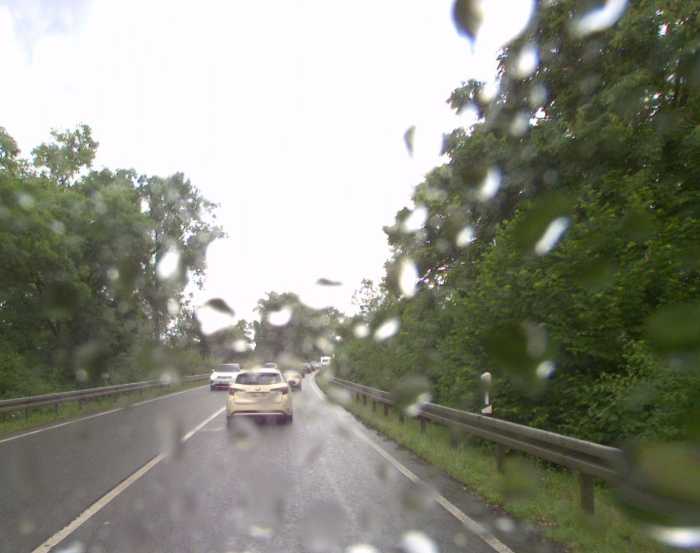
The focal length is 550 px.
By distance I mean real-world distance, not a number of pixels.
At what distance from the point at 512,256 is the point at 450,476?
5358 mm

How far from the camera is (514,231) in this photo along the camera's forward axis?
1007cm

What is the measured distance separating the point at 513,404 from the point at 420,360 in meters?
6.65

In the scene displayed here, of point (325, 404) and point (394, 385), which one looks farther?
point (325, 404)

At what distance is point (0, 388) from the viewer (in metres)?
15.7

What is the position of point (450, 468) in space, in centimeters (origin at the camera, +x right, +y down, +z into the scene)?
(134, 260, 754)

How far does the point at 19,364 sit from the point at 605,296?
17.0 meters

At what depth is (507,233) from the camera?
34.6 feet

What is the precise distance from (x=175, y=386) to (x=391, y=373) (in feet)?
61.4

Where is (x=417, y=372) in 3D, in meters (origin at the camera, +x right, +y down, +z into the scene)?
(1.93, 2.87, 16.75)

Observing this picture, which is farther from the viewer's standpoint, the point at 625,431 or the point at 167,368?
the point at 167,368

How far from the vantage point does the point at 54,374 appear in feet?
67.4

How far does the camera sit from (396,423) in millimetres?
13039

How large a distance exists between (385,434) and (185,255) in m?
51.2

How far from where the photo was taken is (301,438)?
10.9 metres

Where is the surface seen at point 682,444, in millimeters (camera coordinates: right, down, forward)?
(3410, 1772, 6171)

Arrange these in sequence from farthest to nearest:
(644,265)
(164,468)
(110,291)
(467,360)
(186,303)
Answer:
(186,303)
(110,291)
(467,360)
(644,265)
(164,468)

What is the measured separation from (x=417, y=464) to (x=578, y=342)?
9.68ft

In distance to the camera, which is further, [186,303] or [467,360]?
[186,303]

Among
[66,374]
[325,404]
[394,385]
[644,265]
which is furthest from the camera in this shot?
[66,374]

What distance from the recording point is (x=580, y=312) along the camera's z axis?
29.1 ft

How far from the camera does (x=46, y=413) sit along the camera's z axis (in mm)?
15046

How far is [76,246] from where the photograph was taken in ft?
74.7
